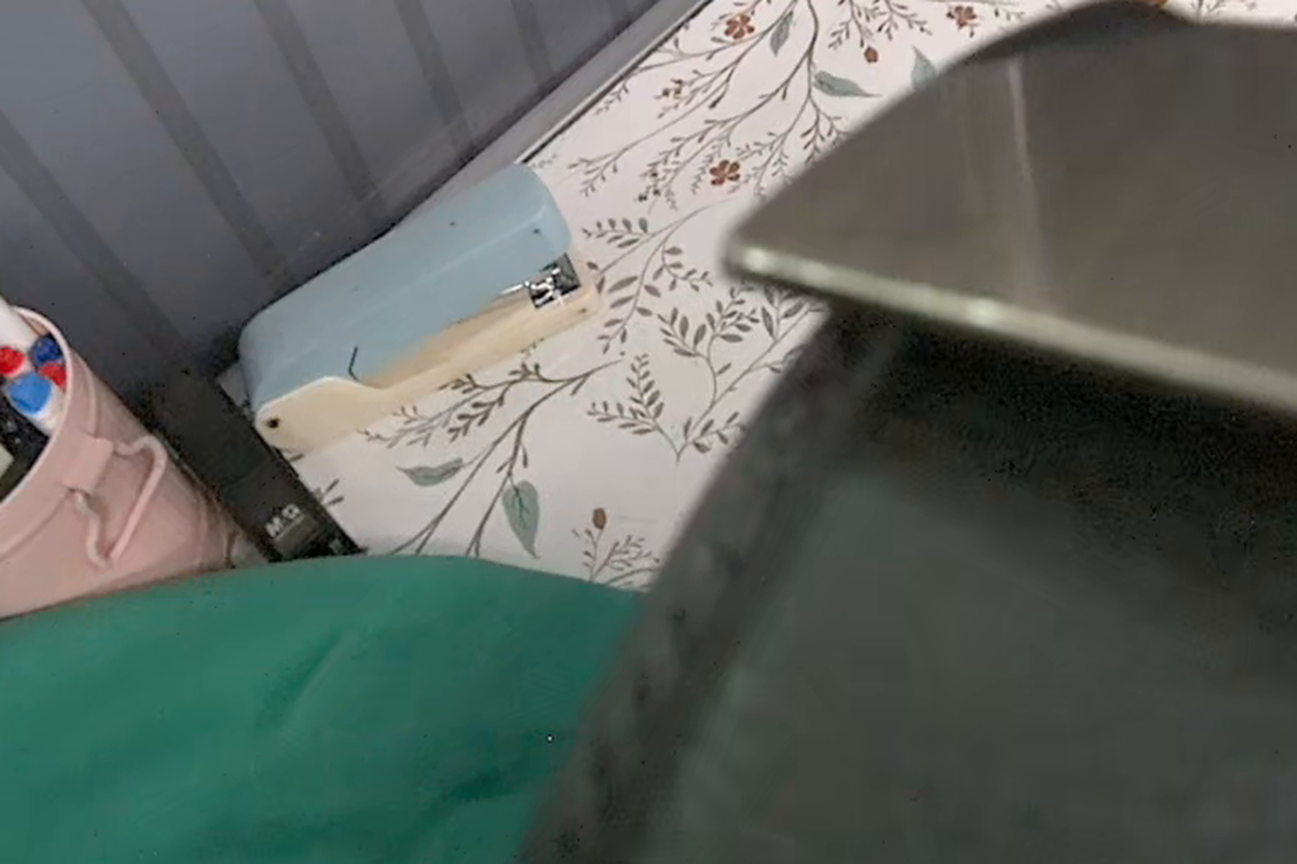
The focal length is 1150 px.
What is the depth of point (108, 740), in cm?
39.3
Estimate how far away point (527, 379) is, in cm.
48.9
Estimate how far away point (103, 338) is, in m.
0.49
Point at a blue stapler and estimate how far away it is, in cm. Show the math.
Position in the image: (466, 287)
Edges: (248, 385), (568, 232)
Apparent span = √((568 − 248)² + (385 − 232)²) = 355 px
Real span ≈ 14.1 cm
Depth = focal length × real span / apparent span = 1150 × 14.1 / 355 = 45.7 cm
